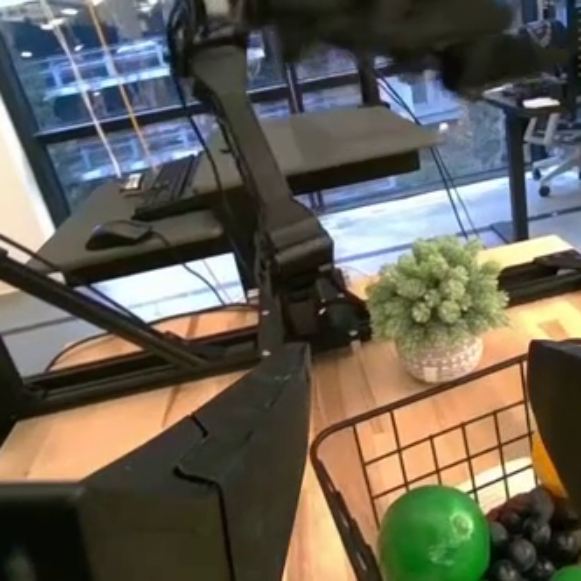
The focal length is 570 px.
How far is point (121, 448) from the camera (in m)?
0.583
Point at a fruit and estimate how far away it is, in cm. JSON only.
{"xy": [434, 538], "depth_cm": 32.4}
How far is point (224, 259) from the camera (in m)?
1.055
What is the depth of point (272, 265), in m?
0.654
